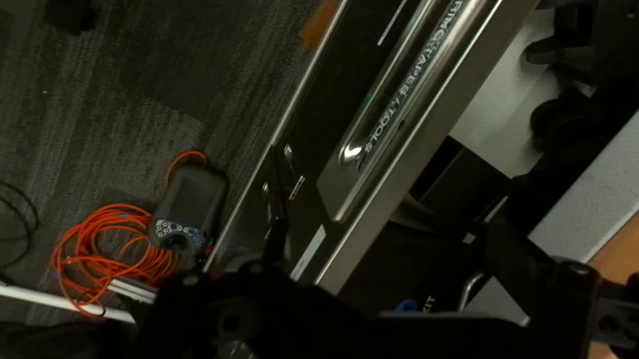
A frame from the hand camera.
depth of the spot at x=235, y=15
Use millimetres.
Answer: 935 mm
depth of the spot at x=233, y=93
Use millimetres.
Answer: 1030 mm
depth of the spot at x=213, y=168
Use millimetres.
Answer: 1132 mm
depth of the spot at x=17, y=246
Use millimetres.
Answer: 1123 mm
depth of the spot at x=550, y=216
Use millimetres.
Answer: 210 mm
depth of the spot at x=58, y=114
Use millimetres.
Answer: 969 mm
